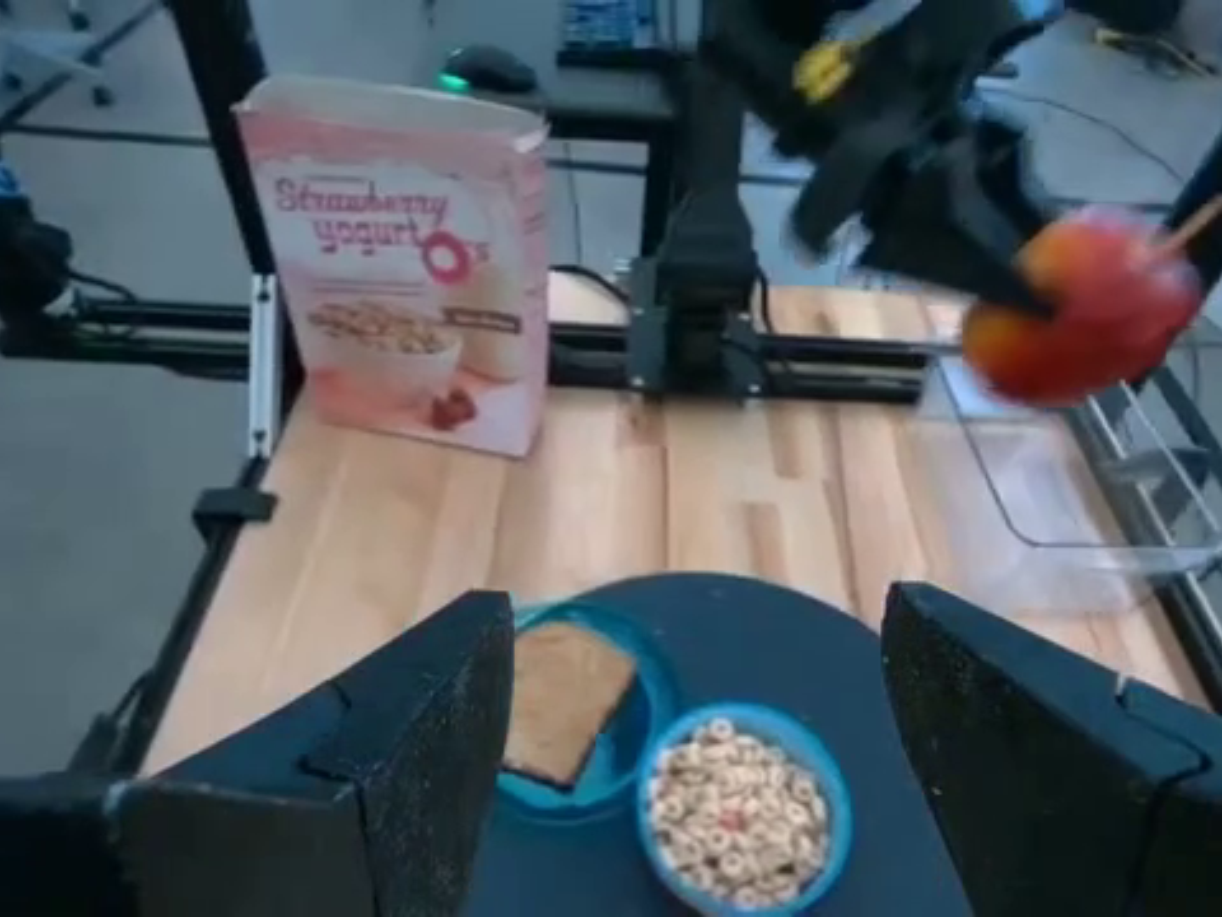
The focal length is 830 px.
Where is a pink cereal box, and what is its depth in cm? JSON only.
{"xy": [400, 169], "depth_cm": 54.8}
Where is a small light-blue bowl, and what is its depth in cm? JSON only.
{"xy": [757, 722], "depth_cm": 50.0}
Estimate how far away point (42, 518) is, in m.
1.646
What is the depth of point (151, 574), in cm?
157.5
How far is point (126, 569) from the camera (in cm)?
158.0
